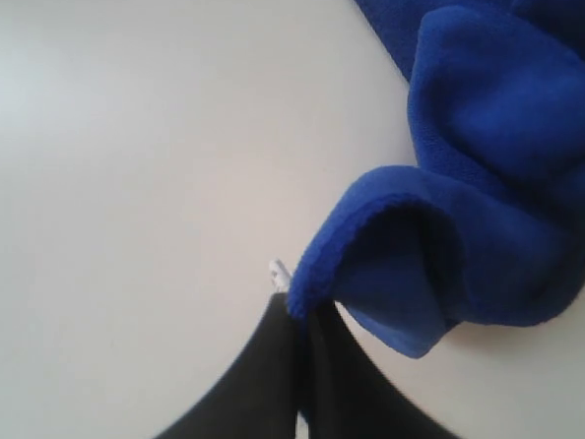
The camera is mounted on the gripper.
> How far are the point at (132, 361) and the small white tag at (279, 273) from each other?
Best guess: 123 mm.
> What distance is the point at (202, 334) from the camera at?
It's about 304 mm away.
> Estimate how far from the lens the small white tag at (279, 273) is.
Looks like 279 mm.
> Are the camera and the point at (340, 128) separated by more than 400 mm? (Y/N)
N
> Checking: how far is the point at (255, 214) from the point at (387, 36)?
120 mm
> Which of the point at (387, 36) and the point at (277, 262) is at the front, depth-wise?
The point at (387, 36) is closer.
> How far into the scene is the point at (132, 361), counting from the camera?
Roughly 323 mm.
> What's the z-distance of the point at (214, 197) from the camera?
The point at (214, 197) sits about 290 mm away.
